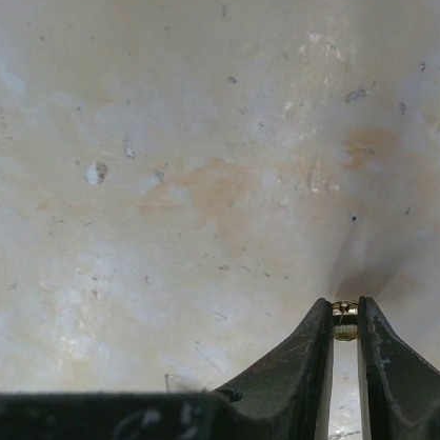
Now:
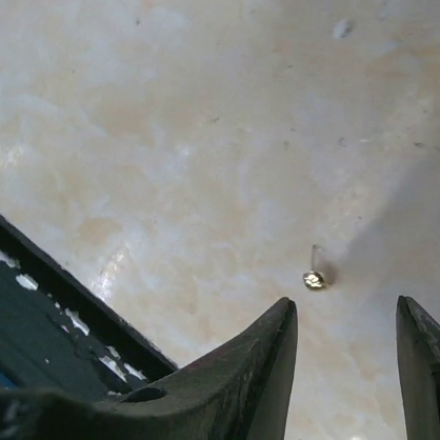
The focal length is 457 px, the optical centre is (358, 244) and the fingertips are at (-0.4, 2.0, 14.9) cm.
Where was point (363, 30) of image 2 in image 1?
[117, 170]
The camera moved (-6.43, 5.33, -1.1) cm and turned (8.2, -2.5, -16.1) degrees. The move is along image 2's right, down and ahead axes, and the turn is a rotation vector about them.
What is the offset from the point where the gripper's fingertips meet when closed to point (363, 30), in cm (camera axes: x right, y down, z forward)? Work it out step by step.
In image 1: (117, 170)
Lens distortion: small
Without the rotation = (117, 170) rotated by (-8.2, 2.5, 16.1) degrees = (166, 178)
Disparity in x = 166 - 363 = -197 px
Pixels from centre = 166 - 358 = -192 px
Depth = (focal length * move right - pixels from centre * move ahead) / disparity = (457 * (-6.43) - (-192) * (-1.1)) / (-197) = (-2938.51 - 211.2) / (-197) = -3149.71 / (-197) = 16.0 cm
Right of the camera = (x - centre x) * depth / focal length = (363 - 358) * 16.0 / 457 = 0.2 cm
Down from the camera = (y - centre y) * depth / focal length = (30 - 244) * 16.0 / 457 = -7.5 cm
Offset = (right, down, depth) - fingertips = (0.2, -7.5, 16.0) - (-0.4, 2.0, 14.9) = (0.6, -9.5, 1.1) cm
Between the fingers? no
